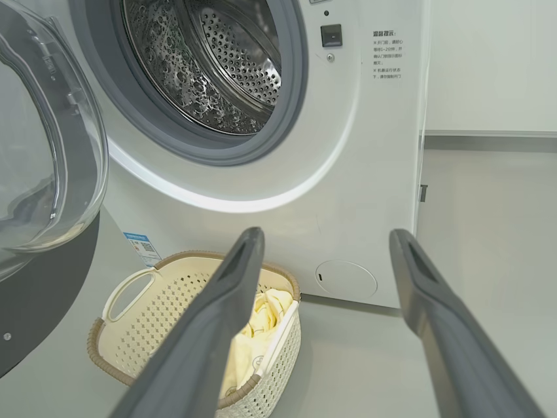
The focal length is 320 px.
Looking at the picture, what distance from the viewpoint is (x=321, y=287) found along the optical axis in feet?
1.817

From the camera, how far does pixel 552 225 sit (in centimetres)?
62.7

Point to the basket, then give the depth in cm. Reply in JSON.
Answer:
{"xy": [158, 314], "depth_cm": 56.7}

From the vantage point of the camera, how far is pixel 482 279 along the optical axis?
563mm

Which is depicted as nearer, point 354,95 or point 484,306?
point 354,95

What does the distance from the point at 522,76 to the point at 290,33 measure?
0.738 m

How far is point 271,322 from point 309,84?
346 mm

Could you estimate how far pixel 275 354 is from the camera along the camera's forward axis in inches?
15.06

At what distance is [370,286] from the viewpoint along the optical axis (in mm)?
507

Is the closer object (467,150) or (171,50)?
(171,50)

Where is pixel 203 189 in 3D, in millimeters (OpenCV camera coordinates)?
(-115, -31, 525)

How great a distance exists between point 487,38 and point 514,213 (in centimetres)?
42.2

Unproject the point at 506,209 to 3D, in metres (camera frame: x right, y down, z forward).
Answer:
(0.521, 0.003, 0.691)

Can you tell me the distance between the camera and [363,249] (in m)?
0.461

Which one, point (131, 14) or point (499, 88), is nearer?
point (131, 14)

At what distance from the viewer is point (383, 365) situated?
1.572 feet

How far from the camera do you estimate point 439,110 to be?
2.829ft

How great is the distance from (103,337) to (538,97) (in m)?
1.052
